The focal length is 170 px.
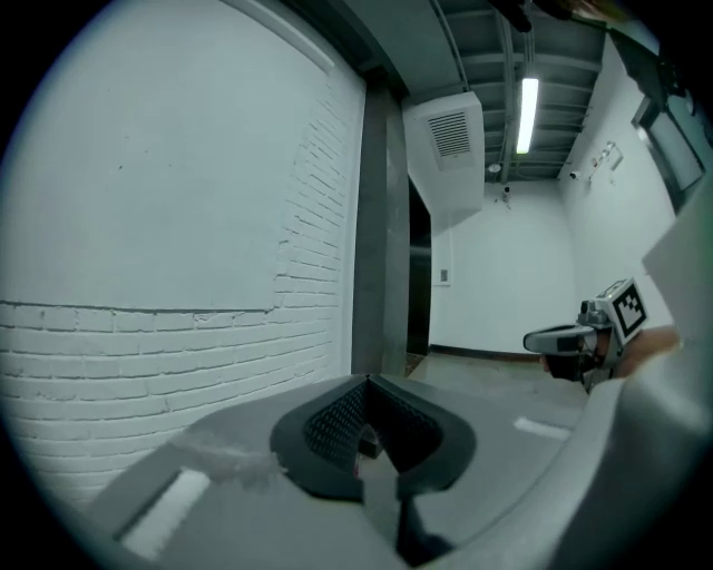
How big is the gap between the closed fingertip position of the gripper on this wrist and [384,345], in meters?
0.788

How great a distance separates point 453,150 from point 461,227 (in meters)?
1.540

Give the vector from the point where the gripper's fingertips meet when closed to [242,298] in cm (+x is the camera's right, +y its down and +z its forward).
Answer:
(-39.3, -1.4, 37.9)

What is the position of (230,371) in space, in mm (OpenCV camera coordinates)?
(-427, 279, 441)

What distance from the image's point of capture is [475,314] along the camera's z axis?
2496 millimetres

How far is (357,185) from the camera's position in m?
0.955

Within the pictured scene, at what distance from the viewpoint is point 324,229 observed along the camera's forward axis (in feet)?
2.604

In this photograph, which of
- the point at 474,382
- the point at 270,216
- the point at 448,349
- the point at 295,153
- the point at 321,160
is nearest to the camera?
the point at 270,216

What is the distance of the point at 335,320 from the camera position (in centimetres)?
86.7

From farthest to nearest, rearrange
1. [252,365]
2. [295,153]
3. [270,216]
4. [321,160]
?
[321,160]
[295,153]
[270,216]
[252,365]

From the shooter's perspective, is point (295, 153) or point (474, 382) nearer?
point (295, 153)

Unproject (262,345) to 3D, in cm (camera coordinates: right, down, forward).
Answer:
(-35.4, 21.4, 54.7)

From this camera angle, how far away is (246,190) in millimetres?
476

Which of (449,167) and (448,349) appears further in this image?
(448,349)

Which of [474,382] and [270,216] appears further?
[474,382]

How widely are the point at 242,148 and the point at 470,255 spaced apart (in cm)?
316.2

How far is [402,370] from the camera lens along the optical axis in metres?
1.076

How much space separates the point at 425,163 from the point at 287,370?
92.79 inches

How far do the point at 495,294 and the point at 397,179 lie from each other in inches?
100.34

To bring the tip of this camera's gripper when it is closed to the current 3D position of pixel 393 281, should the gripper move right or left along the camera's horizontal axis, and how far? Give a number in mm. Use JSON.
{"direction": "right", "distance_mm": 183}

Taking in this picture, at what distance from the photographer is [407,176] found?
1147mm

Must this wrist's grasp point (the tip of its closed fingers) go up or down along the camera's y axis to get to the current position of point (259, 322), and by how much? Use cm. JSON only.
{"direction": "down", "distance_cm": 7.2}

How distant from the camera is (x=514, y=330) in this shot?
2.143 metres

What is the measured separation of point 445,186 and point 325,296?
2.376m

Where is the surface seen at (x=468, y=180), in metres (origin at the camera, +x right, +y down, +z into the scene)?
(1.470, -1.437, 1.813)

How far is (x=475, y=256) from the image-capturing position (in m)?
2.523

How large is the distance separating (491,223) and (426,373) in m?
2.686
